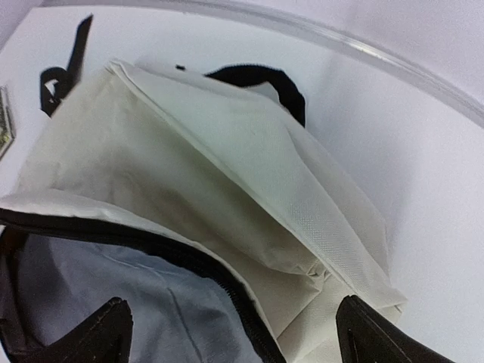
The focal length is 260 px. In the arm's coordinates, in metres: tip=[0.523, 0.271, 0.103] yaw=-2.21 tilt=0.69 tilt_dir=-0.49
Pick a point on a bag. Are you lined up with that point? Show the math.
Bag: at (175, 196)
Going straight down, the gripper lands at: (254, 278)
Error right in the picture: about -0.062 m
Error up in the picture: about 0.063 m
Picture right, in the arm's axes = (cos(yaw), sin(yaw)) = (cos(-2.21), sin(-2.21)) = (-0.597, -0.803)
Picture up, in the arm's axes = (-sin(yaw), cos(yaw)) = (0.803, -0.597)
Move = error right * picture right + error up * picture up = -0.062 * (-0.597, -0.803) + 0.063 * (0.803, -0.597) = (0.088, 0.012) m
Target = tip + move = (0.523, 0.271) + (0.088, 0.012) = (0.611, 0.283) m
Length of the move = sqrt(0.088^2 + 0.012^2) = 0.089 m
Lined up (within 0.02 m)? 0.089 >= 0.02, so no
